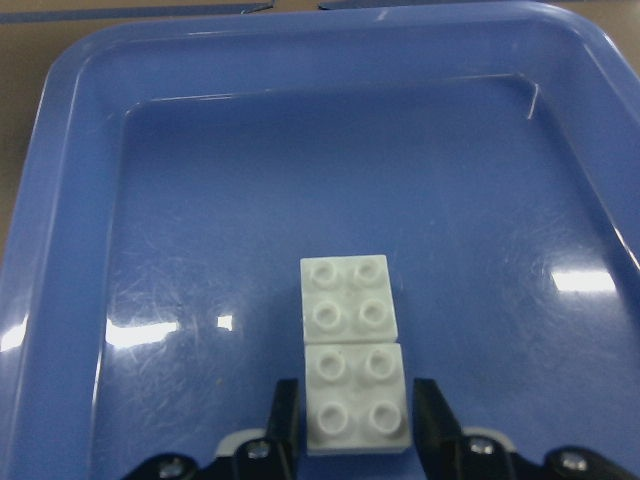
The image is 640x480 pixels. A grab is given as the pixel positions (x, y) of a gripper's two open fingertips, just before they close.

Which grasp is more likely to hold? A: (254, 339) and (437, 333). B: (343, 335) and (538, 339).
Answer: A

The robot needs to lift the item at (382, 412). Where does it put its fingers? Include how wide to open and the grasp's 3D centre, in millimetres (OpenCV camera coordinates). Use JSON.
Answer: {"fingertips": [[273, 361], [423, 351]], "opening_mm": 55, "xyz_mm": [10, 42, 169]}

